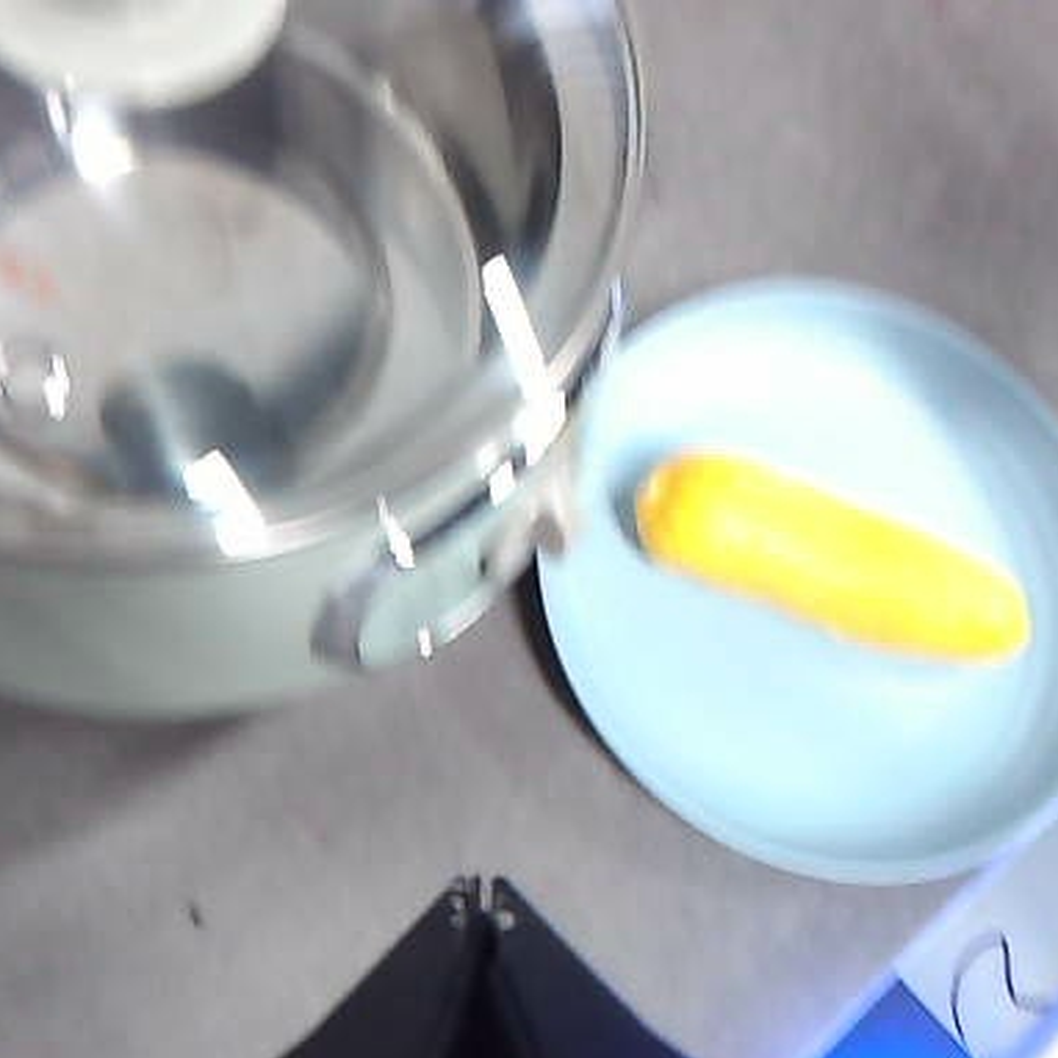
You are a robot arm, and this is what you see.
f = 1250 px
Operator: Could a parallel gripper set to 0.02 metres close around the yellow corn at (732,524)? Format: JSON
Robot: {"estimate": false}
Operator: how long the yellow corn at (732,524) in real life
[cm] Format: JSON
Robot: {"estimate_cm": 13.5}
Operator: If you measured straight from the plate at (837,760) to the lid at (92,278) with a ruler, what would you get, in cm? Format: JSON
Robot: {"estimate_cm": 28.2}
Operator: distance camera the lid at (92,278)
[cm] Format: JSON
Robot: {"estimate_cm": 39.1}
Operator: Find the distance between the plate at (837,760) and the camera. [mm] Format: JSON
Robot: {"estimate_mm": 411}
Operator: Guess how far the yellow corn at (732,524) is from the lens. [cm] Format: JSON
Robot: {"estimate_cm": 40.1}
